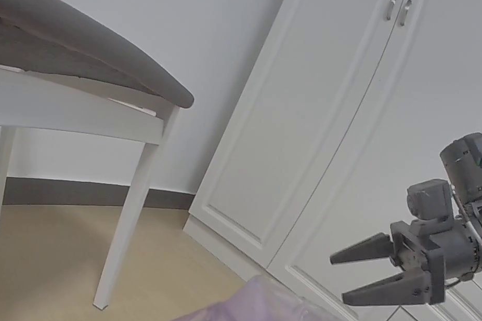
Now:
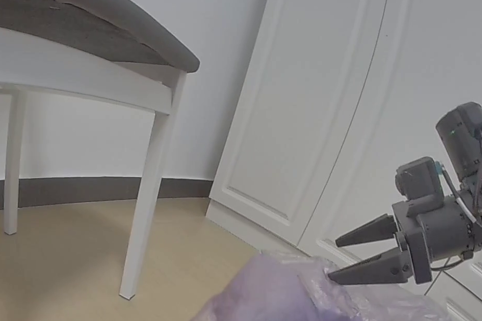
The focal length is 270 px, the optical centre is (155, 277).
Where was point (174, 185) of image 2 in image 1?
[156, 196]
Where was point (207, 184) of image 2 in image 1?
[188, 197]
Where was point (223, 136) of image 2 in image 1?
[209, 153]
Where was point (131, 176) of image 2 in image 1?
[115, 184]
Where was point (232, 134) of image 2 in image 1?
[217, 155]
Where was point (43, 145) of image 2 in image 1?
[33, 146]
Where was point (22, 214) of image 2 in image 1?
[5, 212]
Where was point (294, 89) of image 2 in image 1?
[282, 119]
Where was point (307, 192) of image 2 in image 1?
[282, 220]
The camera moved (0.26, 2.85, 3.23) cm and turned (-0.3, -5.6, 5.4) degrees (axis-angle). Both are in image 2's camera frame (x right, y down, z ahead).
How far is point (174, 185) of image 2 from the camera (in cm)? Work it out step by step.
Match in image 1: (156, 196)
Lens distortion: small
With the camera's turn undone = (156, 196) rotated by (0.3, 5.6, -5.4) degrees = (175, 193)
Shift in y = 193 - 185 = 8 px, too small to triangulate
Depth: about 117.3 cm
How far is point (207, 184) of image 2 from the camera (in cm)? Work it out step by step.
Match in image 1: (188, 197)
Lens distortion: small
With the camera's turn undone = (188, 197) rotated by (0.3, 5.6, -5.4) degrees = (207, 190)
Shift in y = 190 - 184 = 6 px, too small to triangulate
Depth: about 130.4 cm
